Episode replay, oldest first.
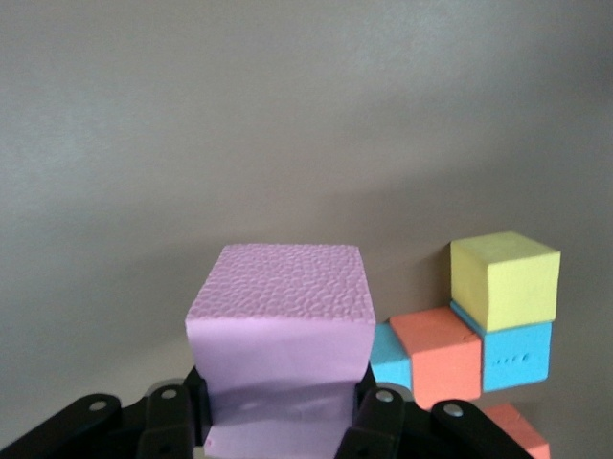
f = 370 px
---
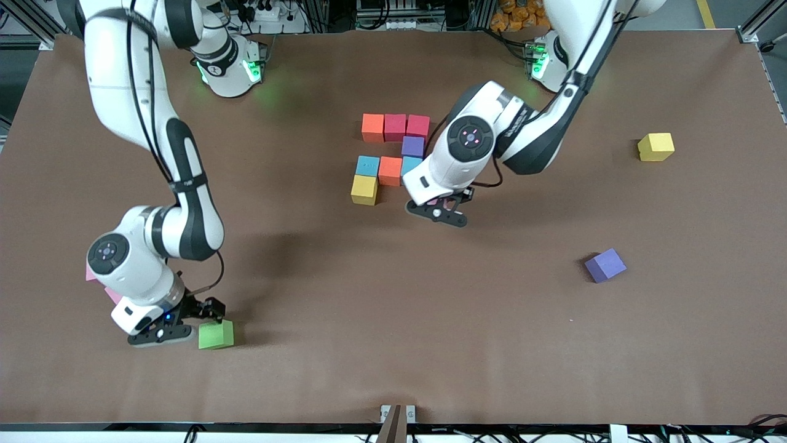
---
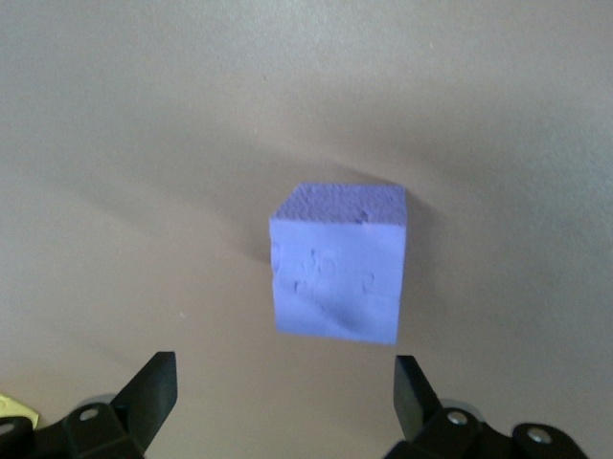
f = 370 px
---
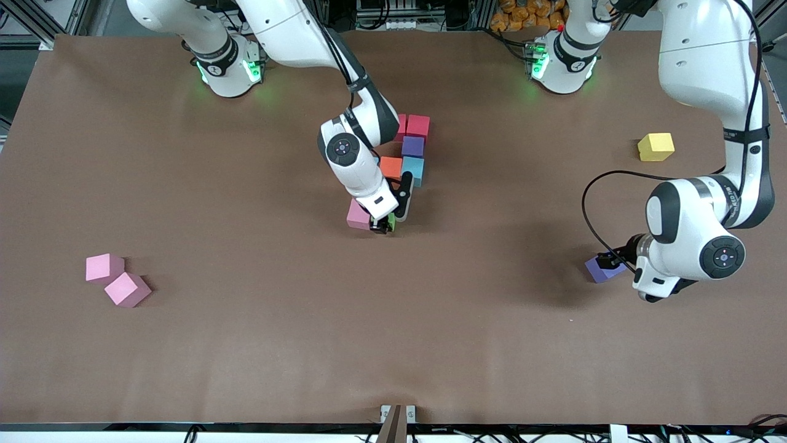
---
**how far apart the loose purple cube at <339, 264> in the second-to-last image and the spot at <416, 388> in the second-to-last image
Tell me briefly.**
That's roughly 61 millimeters.

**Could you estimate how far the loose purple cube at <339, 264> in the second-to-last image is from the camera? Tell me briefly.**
Close to 164 millimeters.

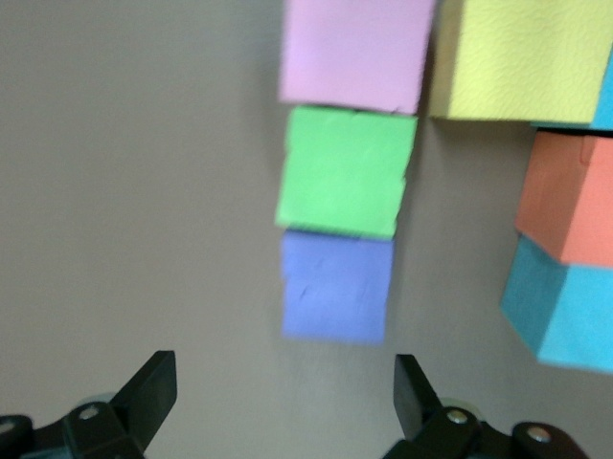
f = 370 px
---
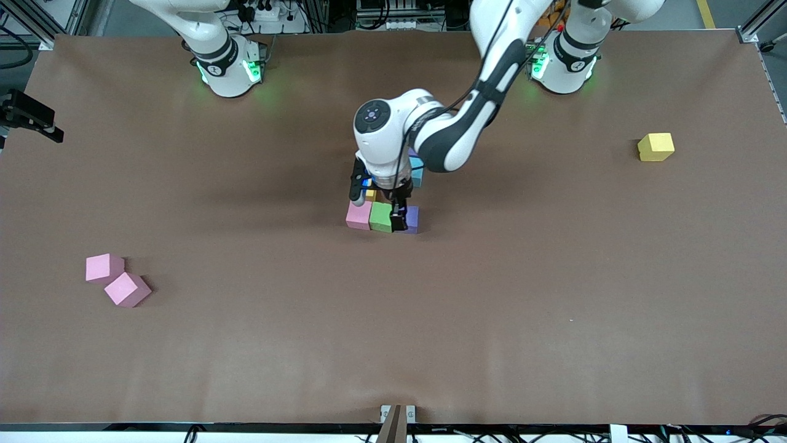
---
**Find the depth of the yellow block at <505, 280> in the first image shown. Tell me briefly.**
292 millimeters.

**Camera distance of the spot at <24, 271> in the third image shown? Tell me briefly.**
It's about 290 millimeters away.

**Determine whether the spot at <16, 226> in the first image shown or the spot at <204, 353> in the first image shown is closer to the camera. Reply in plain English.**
Looks like the spot at <204, 353> in the first image shown.

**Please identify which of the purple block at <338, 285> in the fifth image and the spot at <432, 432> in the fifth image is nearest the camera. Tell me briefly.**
Should be the spot at <432, 432> in the fifth image.

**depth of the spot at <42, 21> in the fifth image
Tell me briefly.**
About 232 millimeters from the camera.

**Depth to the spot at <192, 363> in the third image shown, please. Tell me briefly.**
290 millimeters, roughly.

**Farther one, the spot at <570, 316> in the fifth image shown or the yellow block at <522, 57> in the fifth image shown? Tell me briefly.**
It's the spot at <570, 316> in the fifth image shown.

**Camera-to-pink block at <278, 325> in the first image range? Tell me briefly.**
That's 113 millimeters.

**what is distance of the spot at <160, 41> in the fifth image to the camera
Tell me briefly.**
Depth: 227 millimeters.

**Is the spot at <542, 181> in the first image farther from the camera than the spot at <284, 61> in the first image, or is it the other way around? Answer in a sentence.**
The spot at <542, 181> in the first image is more distant.

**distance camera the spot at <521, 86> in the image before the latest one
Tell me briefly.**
Around 157 millimeters.

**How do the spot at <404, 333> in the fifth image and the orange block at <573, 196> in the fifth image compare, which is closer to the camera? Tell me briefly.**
That's the orange block at <573, 196> in the fifth image.

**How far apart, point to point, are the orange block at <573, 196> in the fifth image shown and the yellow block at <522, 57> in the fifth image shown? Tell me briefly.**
Best guess: 69 millimeters.

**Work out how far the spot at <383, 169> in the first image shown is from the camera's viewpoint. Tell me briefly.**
Around 316 millimeters.

